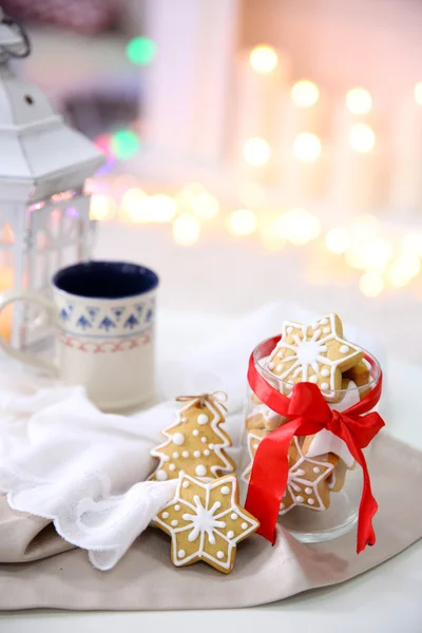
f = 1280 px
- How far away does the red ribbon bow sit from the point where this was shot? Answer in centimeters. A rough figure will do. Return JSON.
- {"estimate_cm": 85}
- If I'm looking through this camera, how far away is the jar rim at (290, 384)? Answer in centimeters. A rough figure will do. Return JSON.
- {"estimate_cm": 86}
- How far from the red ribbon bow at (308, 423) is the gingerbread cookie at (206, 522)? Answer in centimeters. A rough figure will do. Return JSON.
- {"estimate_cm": 10}
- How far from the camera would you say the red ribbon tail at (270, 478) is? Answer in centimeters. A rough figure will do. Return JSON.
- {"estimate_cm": 86}
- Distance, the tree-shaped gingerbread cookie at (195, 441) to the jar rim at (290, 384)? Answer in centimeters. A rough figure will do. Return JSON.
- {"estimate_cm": 10}
